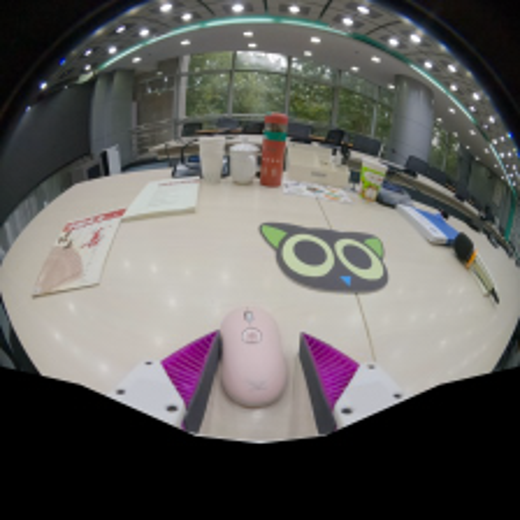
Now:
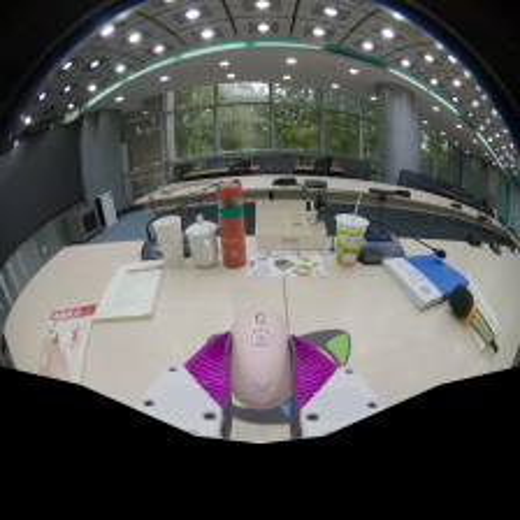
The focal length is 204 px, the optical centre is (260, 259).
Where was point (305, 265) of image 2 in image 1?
[333, 194]
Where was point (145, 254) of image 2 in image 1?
[175, 175]
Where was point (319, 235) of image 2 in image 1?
[343, 175]
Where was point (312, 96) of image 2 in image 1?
[328, 74]
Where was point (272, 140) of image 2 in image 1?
[286, 109]
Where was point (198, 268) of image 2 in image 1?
[235, 184]
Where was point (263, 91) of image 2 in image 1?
[279, 63]
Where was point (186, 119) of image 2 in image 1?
[199, 82]
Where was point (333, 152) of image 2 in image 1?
[343, 128]
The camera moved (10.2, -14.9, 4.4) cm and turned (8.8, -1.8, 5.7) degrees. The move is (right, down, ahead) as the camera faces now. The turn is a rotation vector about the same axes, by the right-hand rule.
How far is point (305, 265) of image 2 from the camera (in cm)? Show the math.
In image 1: (333, 194)
Lens distortion: too large to triangulate
Depth by eye ≈ 54.7 cm
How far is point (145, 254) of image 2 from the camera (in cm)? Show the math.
In image 1: (175, 175)
Lens distortion: too large to triangulate
Depth by eye ≈ 59.8 cm
